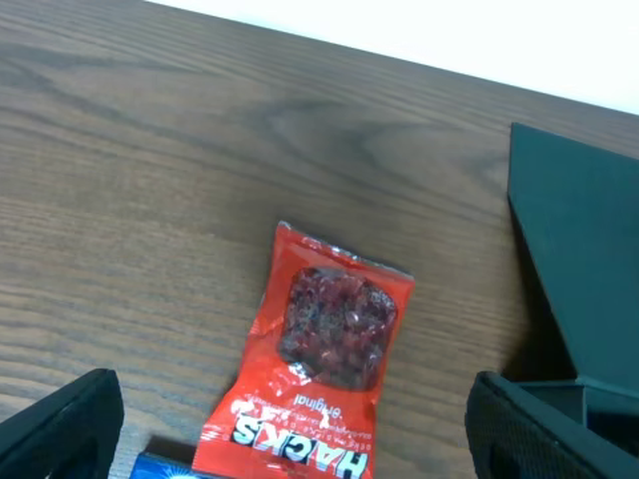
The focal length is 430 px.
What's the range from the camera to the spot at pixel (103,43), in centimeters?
I'd say 35.6 cm.
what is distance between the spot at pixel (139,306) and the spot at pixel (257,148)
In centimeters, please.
15.6 cm
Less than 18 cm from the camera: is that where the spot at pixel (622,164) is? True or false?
false
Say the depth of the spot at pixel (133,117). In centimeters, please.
I'd say 34.1 cm.
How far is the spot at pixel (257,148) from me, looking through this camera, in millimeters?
The camera is 355 mm from the spot at pixel (257,148).
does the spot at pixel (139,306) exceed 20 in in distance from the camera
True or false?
false
